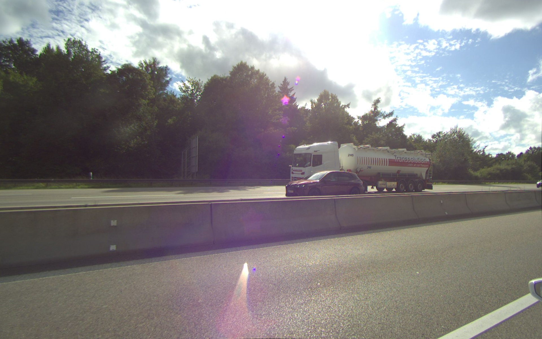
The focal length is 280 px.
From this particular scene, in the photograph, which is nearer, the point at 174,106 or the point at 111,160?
the point at 111,160

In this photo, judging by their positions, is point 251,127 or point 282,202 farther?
point 251,127

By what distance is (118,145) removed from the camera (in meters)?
38.9

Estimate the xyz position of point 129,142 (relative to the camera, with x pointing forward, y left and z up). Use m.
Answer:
(39.88, 20.57, 4.00)

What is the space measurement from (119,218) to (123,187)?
19.7 m

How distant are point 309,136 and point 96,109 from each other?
34510 millimetres

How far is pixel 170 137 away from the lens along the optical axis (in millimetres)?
57279

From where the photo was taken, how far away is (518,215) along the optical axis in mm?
10182

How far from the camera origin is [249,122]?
44.2 metres

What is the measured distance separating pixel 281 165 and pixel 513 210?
1196 inches

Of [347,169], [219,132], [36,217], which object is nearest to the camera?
[36,217]

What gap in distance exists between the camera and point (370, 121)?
64.2 meters

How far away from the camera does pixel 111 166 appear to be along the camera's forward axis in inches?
1522

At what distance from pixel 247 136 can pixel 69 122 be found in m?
22.9

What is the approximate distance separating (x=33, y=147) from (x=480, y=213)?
146 ft

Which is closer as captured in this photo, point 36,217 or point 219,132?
point 36,217

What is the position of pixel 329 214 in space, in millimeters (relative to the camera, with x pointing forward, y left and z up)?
(7534, -1517, -1118)

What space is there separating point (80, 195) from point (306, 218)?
46.2ft

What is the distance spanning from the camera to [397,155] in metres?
24.6

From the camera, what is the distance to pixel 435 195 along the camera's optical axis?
10246 mm

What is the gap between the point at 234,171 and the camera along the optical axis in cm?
3700

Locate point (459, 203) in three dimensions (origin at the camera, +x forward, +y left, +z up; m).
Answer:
(11.06, -7.44, -1.22)

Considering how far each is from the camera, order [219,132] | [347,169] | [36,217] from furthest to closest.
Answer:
[219,132]
[347,169]
[36,217]
